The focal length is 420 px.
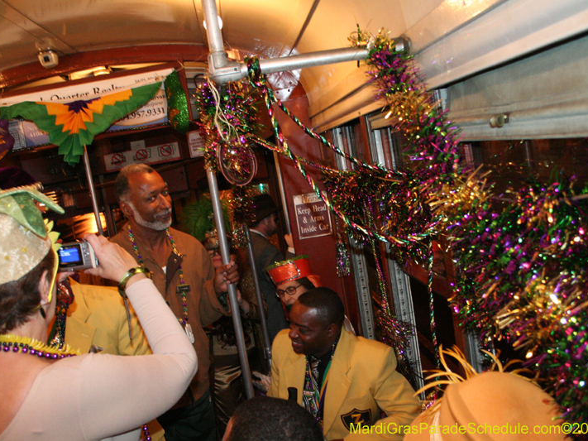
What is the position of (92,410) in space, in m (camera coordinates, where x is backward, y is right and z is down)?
(-1.14, -0.56, 0.52)

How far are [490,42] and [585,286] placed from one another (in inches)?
27.0

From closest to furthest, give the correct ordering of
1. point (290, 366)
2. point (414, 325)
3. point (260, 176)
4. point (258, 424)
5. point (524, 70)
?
1. point (524, 70)
2. point (258, 424)
3. point (290, 366)
4. point (414, 325)
5. point (260, 176)

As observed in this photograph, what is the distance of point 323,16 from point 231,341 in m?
2.79

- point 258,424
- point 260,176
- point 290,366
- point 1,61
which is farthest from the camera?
point 260,176

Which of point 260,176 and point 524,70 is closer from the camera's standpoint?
point 524,70

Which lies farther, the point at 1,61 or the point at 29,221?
the point at 1,61

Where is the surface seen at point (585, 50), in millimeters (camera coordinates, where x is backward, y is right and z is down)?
(-933, 635, -372)

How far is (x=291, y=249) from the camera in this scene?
14.5ft

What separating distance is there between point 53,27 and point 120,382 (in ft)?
10.3

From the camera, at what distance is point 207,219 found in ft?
15.9

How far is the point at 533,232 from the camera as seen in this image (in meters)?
0.90

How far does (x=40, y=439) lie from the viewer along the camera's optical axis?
1101 millimetres

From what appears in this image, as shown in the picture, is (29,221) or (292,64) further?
(292,64)

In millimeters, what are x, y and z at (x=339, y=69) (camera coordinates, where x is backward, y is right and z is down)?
(-2738, 295, -986)

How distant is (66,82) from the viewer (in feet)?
10.6

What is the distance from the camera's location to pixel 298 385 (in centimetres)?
233

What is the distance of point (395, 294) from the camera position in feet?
9.52

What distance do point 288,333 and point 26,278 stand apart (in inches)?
64.7

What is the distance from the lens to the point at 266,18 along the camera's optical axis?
308 cm

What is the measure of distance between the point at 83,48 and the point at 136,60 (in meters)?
0.46

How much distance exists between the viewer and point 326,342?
89.5 inches

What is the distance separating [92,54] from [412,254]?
3.65 meters
